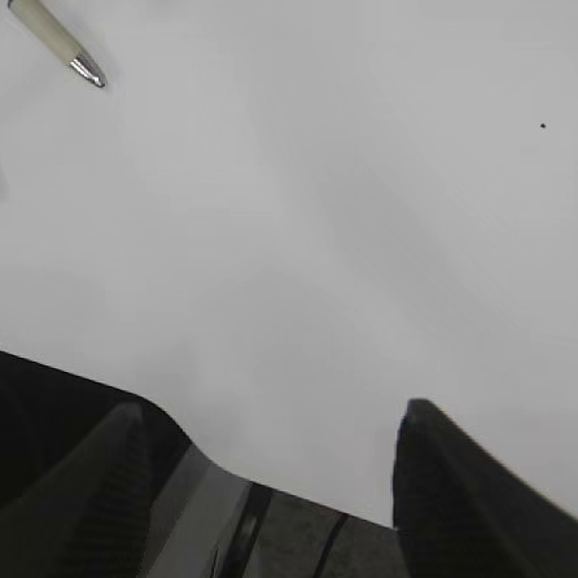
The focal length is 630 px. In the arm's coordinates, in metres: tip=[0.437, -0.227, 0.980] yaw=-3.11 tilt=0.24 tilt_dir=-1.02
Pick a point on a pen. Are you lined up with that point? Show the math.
Pen: pixel (87, 70)
Where the gripper would land: (307, 253)
Offset right in the picture ~ -0.103 m
Offset up in the picture ~ 0.083 m
Picture right, in the arm's axes = (cos(yaw), sin(yaw)) = (cos(-3.11), sin(-3.11)) = (-1.000, -0.032)
Picture up, in the arm's axes = (-sin(yaw), cos(yaw)) = (0.032, -1.000)
Move = offset right * picture right + offset up * picture up = -0.103 * (-1.000, -0.032) + 0.083 * (0.032, -1.000) = (0.106, -0.080) m
New position = tip + move = (0.437, -0.227) + (0.106, -0.080) = (0.543, -0.307) m
Length of the move = sqrt(0.106**2 + (-0.080)**2) = 0.133 m
Lined up (within 0.02 m)? 0.133 >= 0.02, so no
